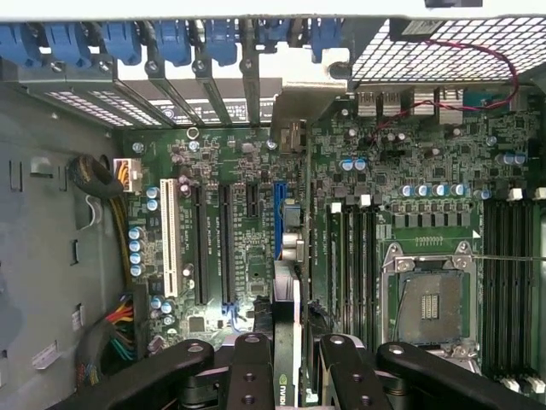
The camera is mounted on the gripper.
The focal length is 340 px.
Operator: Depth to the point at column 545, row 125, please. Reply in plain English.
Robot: The point at column 545, row 125 lies at roughly 25.6 centimeters from the camera.
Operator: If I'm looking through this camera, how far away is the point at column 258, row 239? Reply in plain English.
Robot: The depth of the point at column 258, row 239 is 25.5 centimeters.
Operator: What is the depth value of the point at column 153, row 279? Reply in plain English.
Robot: The point at column 153, row 279 appears at a camera distance of 24.9 centimeters.
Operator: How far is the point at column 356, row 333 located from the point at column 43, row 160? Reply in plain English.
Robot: In the real scene, the point at column 356, row 333 and the point at column 43, row 160 are separated by 23.6 centimeters, point to point.
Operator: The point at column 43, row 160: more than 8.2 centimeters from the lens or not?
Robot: yes
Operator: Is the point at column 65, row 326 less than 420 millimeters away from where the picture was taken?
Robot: yes
